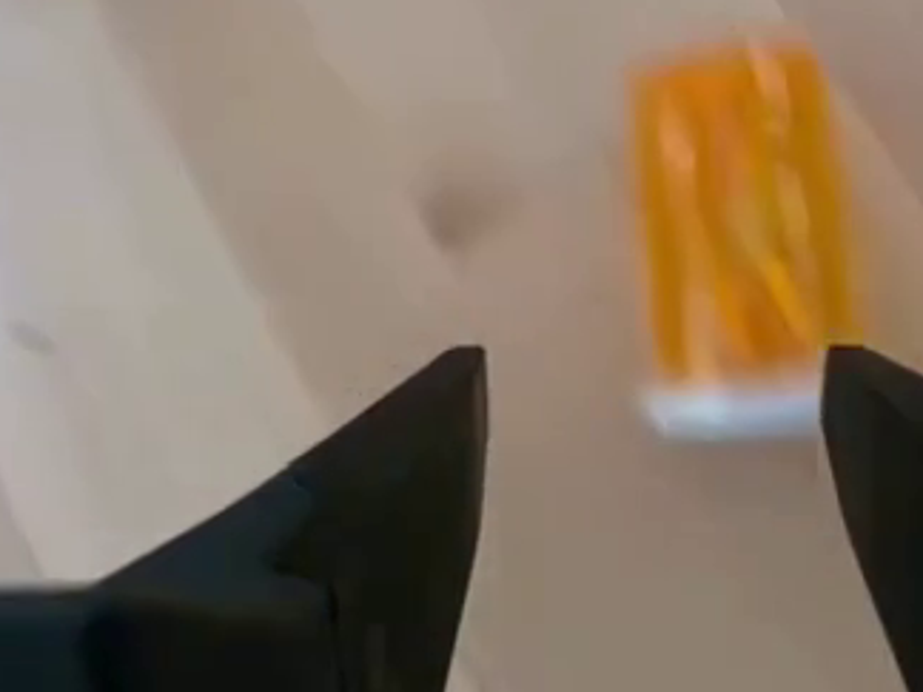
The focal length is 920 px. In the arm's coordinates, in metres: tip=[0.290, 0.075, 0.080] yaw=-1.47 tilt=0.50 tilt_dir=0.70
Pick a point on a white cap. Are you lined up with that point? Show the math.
White cap: pixel (739, 405)
Going straight down, the gripper lands at: (738, 347)
Offset right in the image: about 0.000 m
Offset up in the image: about -0.010 m
Image right, in the arm's axes = (cos(yaw), sin(yaw)) = (cos(-1.47), sin(-1.47)) = (0.101, -0.995)
Image up, in the arm's axes = (-sin(yaw), cos(yaw)) = (0.995, 0.101)
Move = offset right * image right + offset up * image up = 0.000 * (0.101, -0.995) + (-0.010) * (0.995, 0.101) = (-0.010, -0.001) m
New position = tip + move = (0.290, 0.075) + (-0.010, -0.001) = (0.280, 0.074) m
Distance to move = sqrt((-0.010)^2 + (-0.001)^2) = 0.010 m
Lined up (within 0.02 m)? 0.010 < 0.02, so yes
